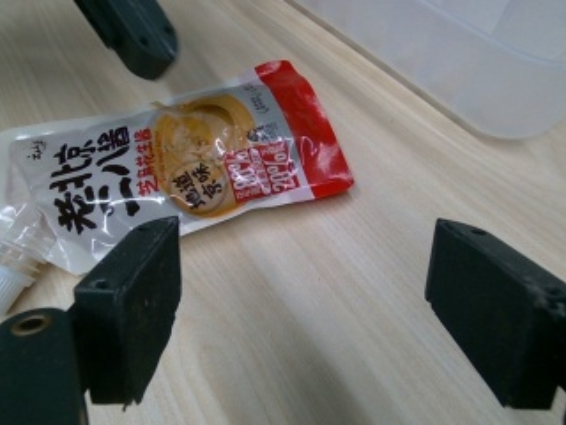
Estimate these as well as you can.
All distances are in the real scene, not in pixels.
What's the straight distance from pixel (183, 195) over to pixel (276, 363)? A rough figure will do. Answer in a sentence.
Pixel (183, 195) and pixel (276, 363) are 78 millimetres apart.
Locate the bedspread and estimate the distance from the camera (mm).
I don't see the bedspread anywhere in the frame.
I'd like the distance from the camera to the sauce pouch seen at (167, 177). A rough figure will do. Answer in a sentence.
Along the camera's viewing axis, the sauce pouch seen at (167, 177) is 166 millimetres out.
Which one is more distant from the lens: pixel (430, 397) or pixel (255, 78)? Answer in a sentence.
Out of pixel (430, 397) and pixel (255, 78), the one further from the camera is pixel (255, 78).
